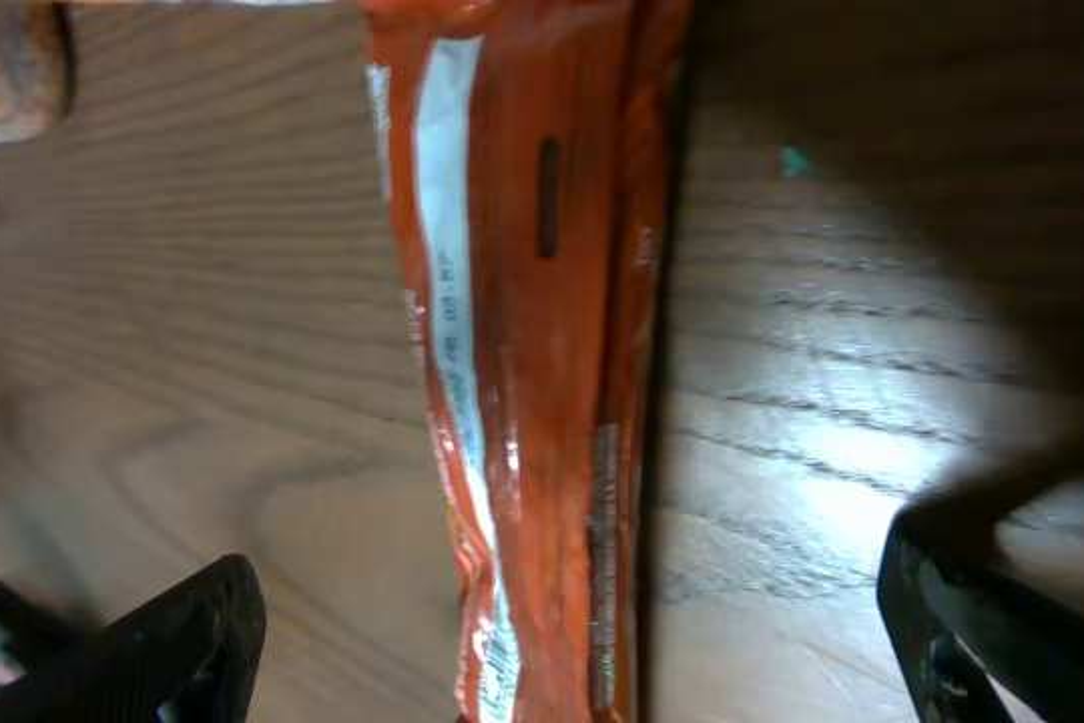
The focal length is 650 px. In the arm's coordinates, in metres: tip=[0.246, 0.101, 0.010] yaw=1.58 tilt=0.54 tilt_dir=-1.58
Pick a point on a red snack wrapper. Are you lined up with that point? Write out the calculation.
Red snack wrapper: pixel (518, 83)
Where the gripper would land: (590, 560)
Offset right in the picture ≈ -0.011 m
Offset up in the picture ≈ 0.068 m
Picture right, in the arm's axes = (cos(yaw), sin(yaw)) = (cos(1.58), sin(1.58)) = (-0.009, 1.000)
Picture up, in the arm's axes = (-sin(yaw), cos(yaw)) = (-1.000, -0.009)
Move = offset right × picture right + offset up × picture up = -0.011 × (-0.009, 1.000) + 0.068 × (-1.000, -0.009) = (-0.068, -0.012) m
New position = tip + move = (0.246, 0.101) + (-0.068, -0.012) = (0.178, 0.089) m
Length of the move = √((-0.068)² + (-0.012)²) = 0.069 m
Lined up (within 0.02 m)? 0.069 ≥ 0.02, so no
